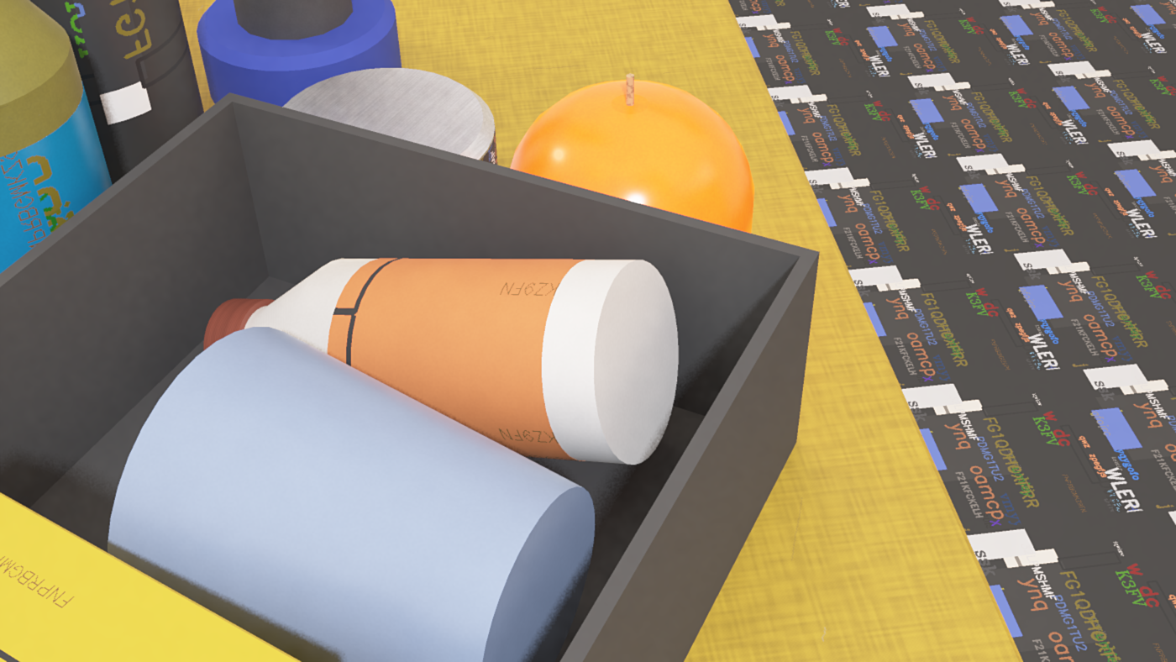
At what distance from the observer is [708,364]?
0.423 metres

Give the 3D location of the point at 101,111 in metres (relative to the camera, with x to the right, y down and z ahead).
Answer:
(-0.164, -0.074, 0.469)

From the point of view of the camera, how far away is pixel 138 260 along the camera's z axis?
0.426 metres

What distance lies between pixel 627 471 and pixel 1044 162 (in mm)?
1939

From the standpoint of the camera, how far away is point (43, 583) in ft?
0.984

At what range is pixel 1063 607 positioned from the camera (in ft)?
5.072

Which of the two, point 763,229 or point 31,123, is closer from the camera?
point 31,123

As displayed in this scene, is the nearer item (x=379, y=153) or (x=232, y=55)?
(x=379, y=153)

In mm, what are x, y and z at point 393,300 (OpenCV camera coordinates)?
(-54, -9, 387)

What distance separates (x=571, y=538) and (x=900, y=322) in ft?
5.369

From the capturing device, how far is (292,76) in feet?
1.797

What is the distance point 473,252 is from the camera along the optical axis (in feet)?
1.441

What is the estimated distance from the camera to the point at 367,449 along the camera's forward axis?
32.1 cm

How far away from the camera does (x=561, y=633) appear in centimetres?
35.2

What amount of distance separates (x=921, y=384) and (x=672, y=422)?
56.85 inches

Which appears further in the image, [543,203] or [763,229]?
[763,229]

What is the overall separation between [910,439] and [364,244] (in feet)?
0.614
